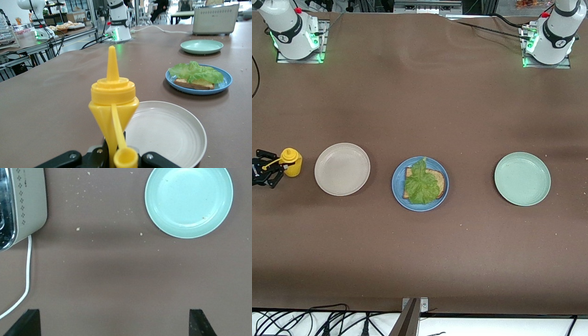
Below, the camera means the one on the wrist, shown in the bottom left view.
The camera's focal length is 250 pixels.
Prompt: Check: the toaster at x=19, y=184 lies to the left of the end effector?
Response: Yes

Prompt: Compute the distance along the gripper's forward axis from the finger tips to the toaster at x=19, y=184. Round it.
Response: Around 11 inches

